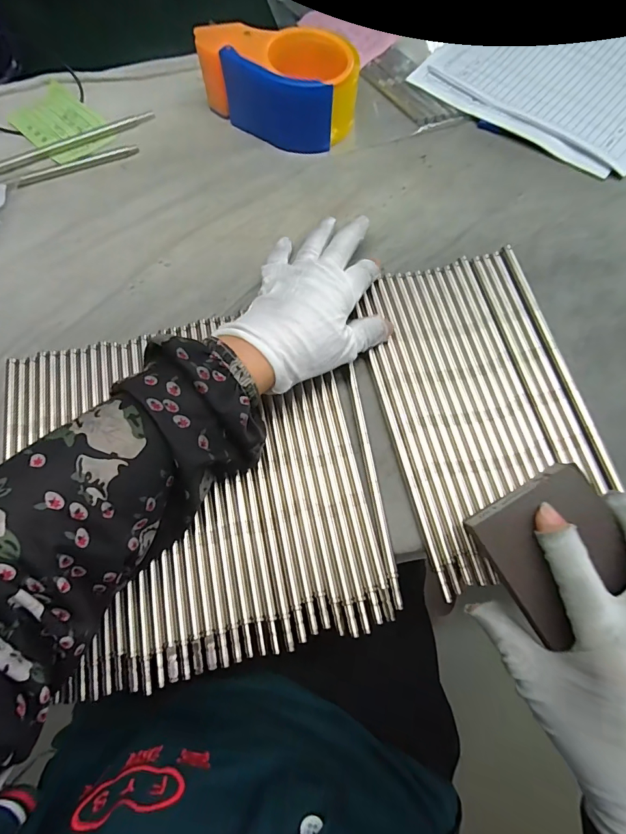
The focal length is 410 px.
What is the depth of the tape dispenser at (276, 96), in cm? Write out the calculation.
Opposite edges: (200, 69), (360, 69)
Physical size ≈ 14.4 cm
Size in the image = 360 - 200 = 160 px
Depth = focal length × physical size / size in the image = 410 × 14.4 / 160 = 36.9 cm
